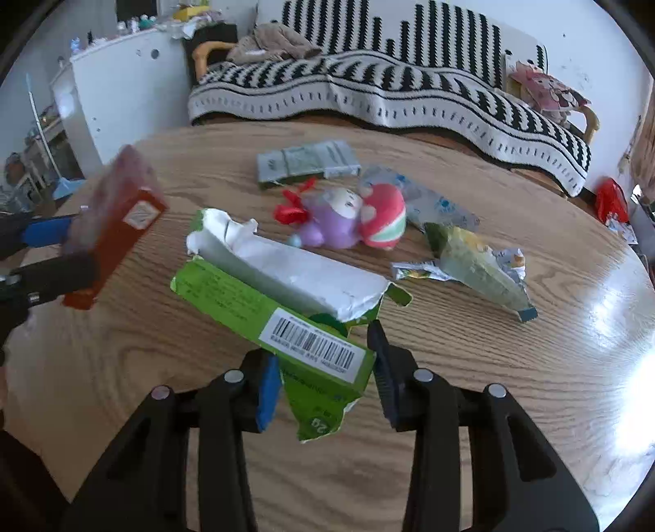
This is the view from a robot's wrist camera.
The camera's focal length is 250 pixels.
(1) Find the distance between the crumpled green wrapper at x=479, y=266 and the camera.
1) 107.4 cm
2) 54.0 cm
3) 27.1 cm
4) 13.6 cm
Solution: 4
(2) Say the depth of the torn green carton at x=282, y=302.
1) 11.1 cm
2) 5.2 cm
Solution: 1
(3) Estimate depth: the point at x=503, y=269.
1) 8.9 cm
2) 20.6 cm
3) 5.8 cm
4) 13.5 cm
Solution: 4
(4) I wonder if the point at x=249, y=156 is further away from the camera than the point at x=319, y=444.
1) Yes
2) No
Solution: 1
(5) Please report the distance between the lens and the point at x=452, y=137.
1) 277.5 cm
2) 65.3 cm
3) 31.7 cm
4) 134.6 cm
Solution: 2
